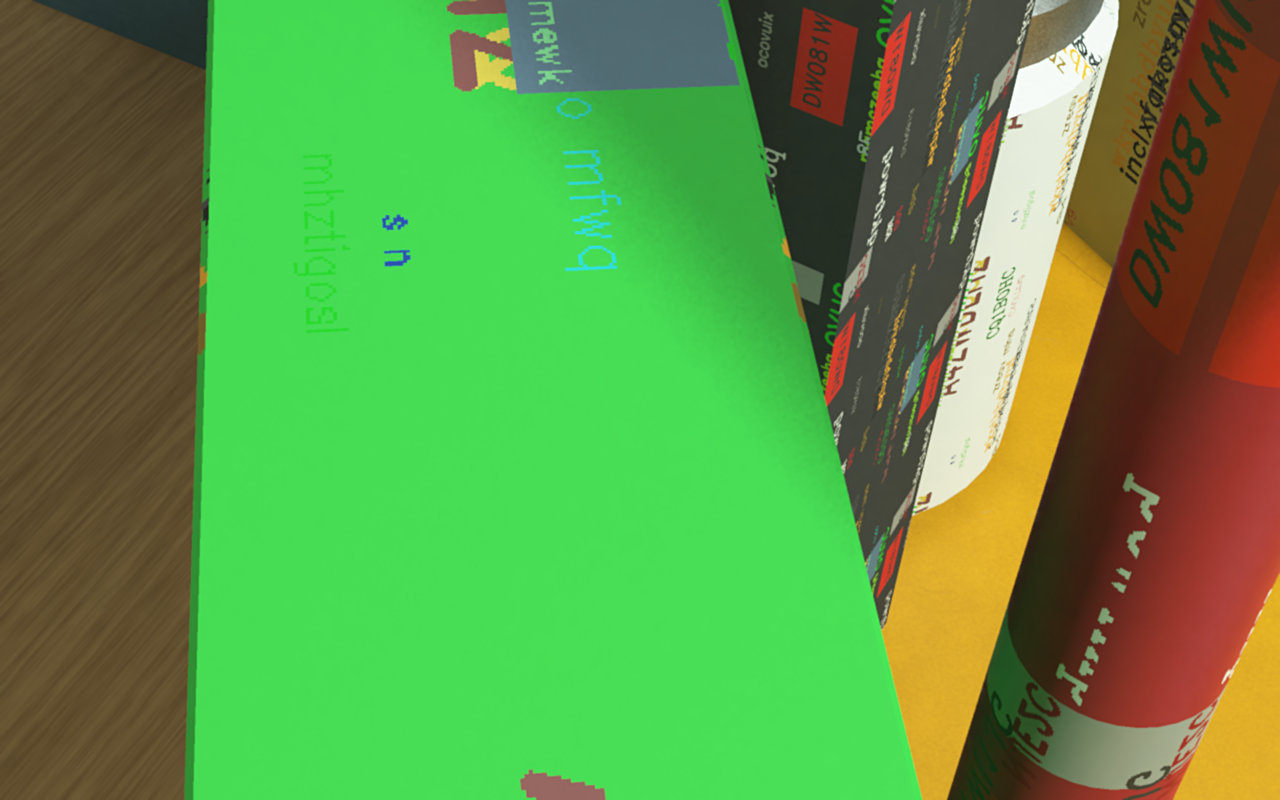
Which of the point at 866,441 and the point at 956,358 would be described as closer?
the point at 866,441

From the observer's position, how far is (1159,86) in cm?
44.5

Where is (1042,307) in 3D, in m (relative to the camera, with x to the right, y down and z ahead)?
(0.094, -0.022, 0.475)

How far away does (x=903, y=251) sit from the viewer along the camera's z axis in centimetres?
28.7

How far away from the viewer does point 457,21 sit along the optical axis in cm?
22.6

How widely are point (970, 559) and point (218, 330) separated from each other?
25.8cm

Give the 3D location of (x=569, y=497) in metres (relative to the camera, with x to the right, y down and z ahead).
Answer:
(-0.006, 0.009, 0.182)

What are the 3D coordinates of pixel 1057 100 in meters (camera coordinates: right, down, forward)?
(0.071, -0.051, 0.348)

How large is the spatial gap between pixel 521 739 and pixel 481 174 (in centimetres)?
6.8

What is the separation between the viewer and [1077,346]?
46.7 centimetres

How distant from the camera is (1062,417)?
452 mm

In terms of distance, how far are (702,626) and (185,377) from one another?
148.5 cm

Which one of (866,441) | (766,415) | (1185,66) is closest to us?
(1185,66)

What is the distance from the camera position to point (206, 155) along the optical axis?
0.210m

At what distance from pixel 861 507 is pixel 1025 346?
9.1 cm

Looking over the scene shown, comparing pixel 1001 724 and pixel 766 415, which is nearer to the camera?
pixel 766 415

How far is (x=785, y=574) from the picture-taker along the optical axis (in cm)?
17.7

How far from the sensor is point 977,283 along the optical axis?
0.374 m

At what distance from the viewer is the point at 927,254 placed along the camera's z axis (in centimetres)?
30.2

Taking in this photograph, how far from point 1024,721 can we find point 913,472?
0.148 metres

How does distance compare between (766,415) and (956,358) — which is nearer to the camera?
(766,415)

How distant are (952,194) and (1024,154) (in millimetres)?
58

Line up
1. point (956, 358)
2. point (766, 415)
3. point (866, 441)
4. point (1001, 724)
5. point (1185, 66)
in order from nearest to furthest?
point (1185, 66), point (766, 415), point (1001, 724), point (866, 441), point (956, 358)
